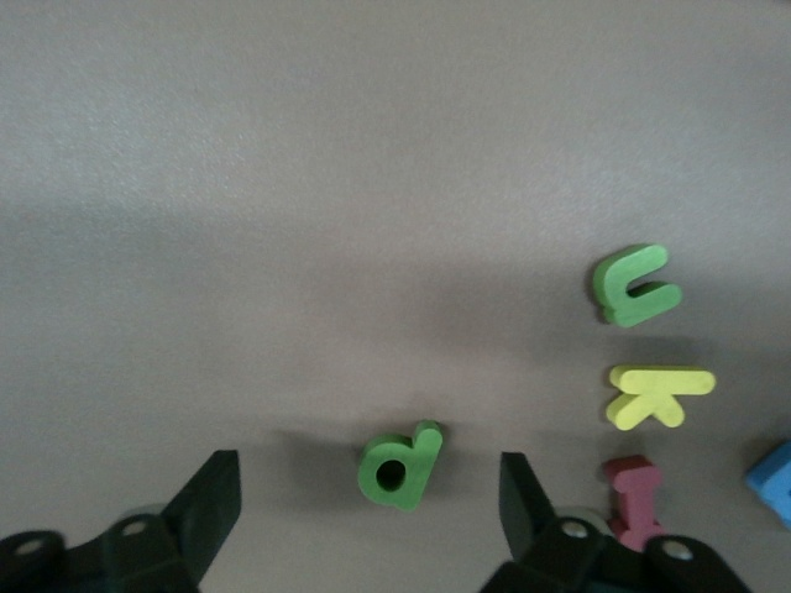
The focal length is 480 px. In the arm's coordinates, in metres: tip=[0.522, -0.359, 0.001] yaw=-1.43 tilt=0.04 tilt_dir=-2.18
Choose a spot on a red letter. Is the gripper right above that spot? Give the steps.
Red letter: pixel (632, 499)
Spot straight below the gripper: (369, 478)
Offset right in the picture: about 0.093 m
Offset up in the picture: about -0.012 m
Picture right, in the arm's axes = (cos(yaw), sin(yaw)) = (cos(-1.43), sin(-1.43)) = (0.140, -0.990)
Picture up, in the arm's axes = (-sin(yaw), cos(yaw)) = (0.990, 0.140)
Move = offset right * picture right + offset up * picture up = 0.093 * (0.140, -0.990) + (-0.012) * (0.990, 0.140) = (0.001, -0.094) m
New position = tip + move = (0.522, -0.359) + (0.001, -0.094) = (0.523, -0.453) m
Length of the move = sqrt(0.001^2 + (-0.094)^2) = 0.094 m
Lined up (within 0.02 m)? 0.094 >= 0.02, so no
